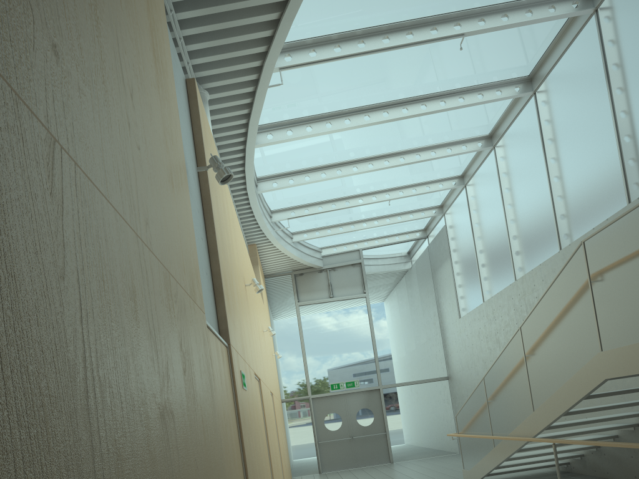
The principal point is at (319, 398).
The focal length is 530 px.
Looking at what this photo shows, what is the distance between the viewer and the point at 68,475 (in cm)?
97

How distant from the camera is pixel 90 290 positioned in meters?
1.21

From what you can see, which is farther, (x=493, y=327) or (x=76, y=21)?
(x=493, y=327)

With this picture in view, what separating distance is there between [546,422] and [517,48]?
210 inches

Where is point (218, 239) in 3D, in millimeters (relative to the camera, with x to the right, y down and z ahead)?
(-780, -1223, 4078)

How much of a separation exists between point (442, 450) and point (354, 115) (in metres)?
9.25

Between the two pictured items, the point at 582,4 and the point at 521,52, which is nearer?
the point at 582,4

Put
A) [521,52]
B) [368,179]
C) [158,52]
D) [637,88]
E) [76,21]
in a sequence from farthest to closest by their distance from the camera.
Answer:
[368,179] → [521,52] → [637,88] → [158,52] → [76,21]

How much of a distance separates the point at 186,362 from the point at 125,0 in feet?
4.51

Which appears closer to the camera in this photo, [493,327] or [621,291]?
[621,291]

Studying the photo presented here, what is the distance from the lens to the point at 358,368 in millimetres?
14773

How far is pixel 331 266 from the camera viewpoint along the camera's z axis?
14.9 metres

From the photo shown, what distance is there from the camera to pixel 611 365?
14.9ft

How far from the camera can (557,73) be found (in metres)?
7.54

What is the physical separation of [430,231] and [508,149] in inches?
208

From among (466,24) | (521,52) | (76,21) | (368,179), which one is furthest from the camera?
(368,179)

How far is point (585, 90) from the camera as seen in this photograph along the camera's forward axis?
6.95 metres

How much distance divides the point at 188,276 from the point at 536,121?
7.97 metres

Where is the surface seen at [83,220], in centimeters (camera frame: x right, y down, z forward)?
(-55, -41, 123)

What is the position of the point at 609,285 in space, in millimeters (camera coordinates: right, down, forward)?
(2431, -939, 4436)

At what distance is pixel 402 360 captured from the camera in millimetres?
14821

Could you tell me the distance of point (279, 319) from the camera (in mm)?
14767

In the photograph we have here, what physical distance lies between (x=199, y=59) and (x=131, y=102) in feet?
14.5
